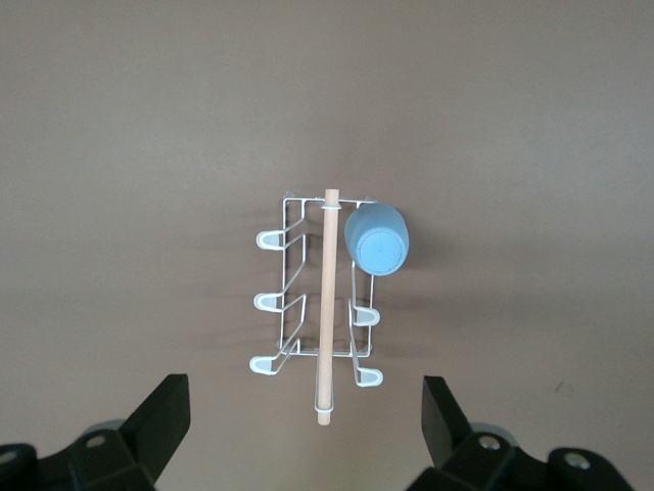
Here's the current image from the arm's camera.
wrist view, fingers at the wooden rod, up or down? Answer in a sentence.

Aiming the end effector at the wooden rod requires, in the camera image, a move up.

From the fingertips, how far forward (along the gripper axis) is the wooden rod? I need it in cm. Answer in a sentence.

The gripper's remaining advance to be level with the wooden rod is 23.4 centimetres.

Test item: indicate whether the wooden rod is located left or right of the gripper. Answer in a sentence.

To reach the wooden rod, the hand has to go right.

